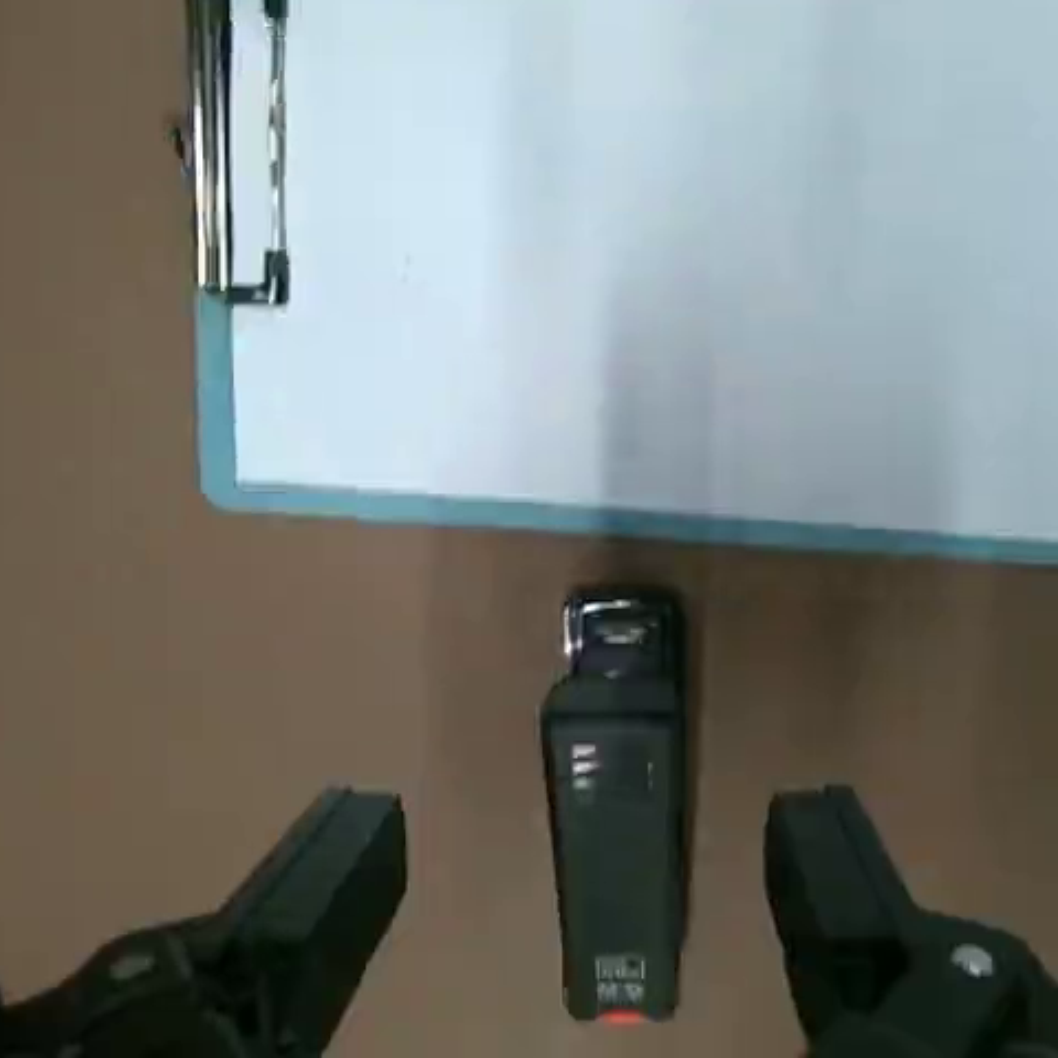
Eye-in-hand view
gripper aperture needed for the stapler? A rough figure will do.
About 3cm, judging by the image.

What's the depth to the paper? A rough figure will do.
About 25cm.

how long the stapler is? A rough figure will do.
around 12cm

